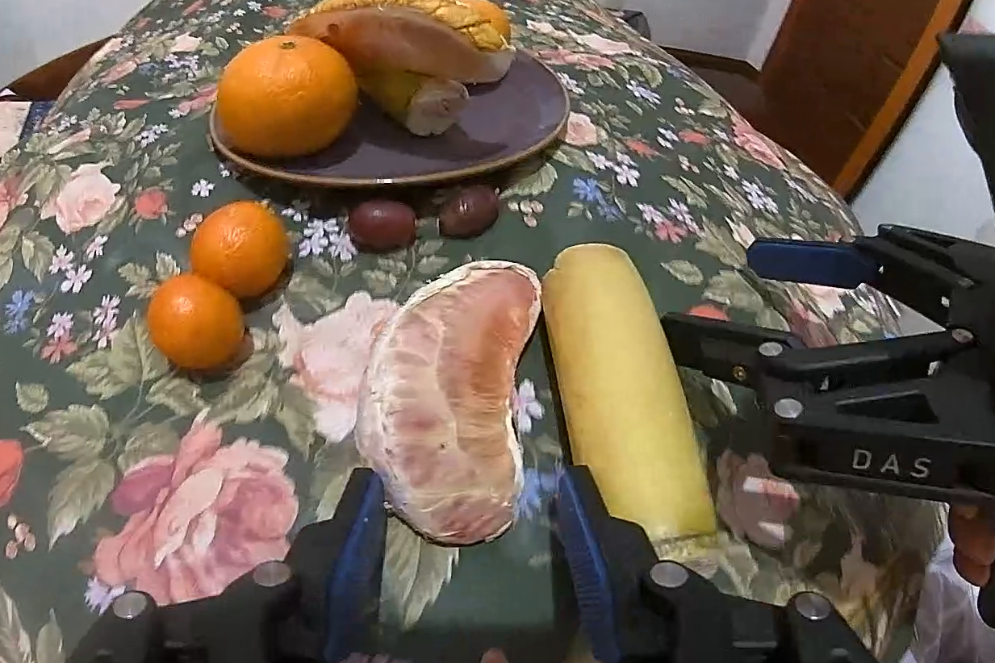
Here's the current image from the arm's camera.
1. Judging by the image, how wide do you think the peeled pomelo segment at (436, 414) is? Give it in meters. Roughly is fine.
Approximately 0.04 meters
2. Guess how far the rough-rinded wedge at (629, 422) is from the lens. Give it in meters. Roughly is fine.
Approximately 0.12 meters
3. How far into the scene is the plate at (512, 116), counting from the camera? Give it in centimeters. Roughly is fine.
Approximately 24 centimeters
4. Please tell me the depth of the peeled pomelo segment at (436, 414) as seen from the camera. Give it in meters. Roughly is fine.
Approximately 0.13 meters
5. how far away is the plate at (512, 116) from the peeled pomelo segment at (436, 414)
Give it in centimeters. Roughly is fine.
Approximately 19 centimeters
